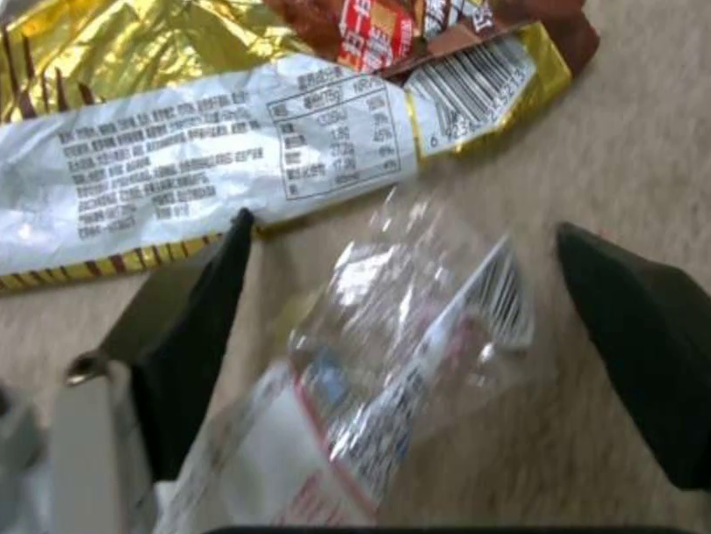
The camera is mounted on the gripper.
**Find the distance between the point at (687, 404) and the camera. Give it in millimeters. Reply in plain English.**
I'd estimate 79 mm.

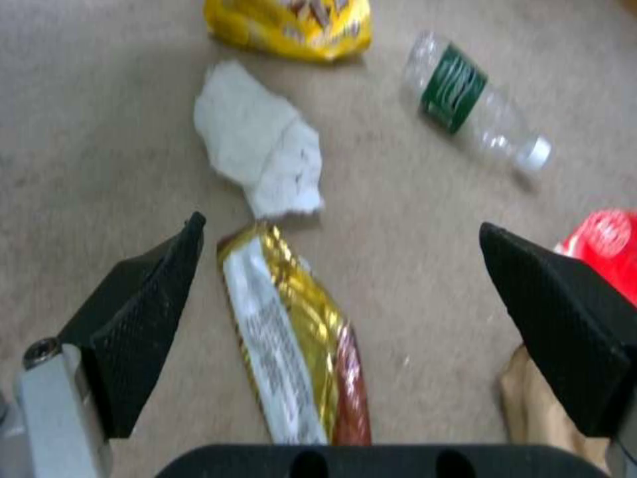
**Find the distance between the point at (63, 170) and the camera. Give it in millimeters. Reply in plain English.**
I'd estimate 227 mm.

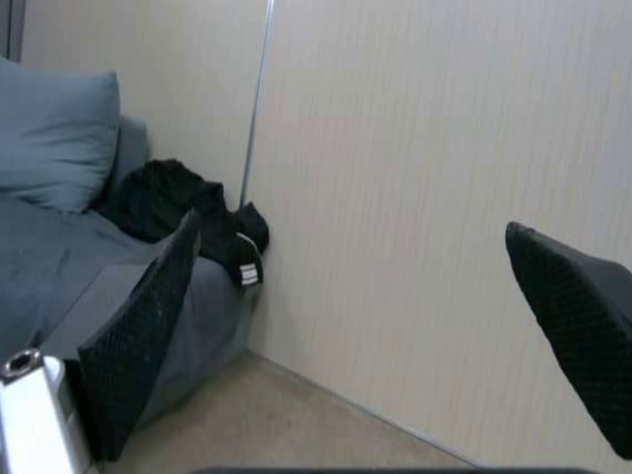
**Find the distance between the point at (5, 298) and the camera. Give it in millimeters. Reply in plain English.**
I'd estimate 602 mm.

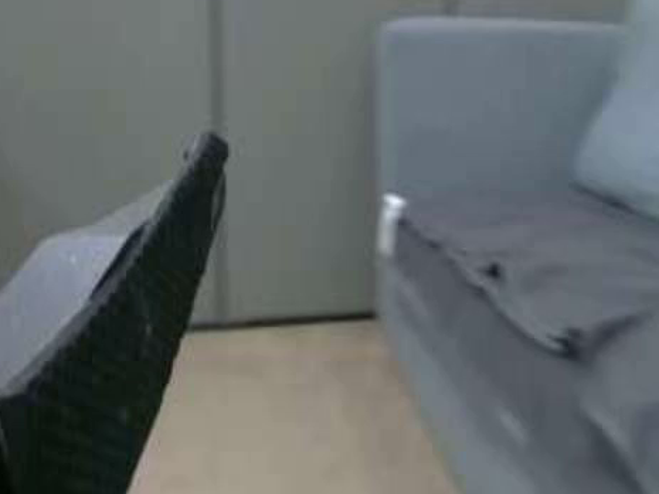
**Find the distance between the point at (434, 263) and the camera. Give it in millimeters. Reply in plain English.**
I'd estimate 1048 mm.

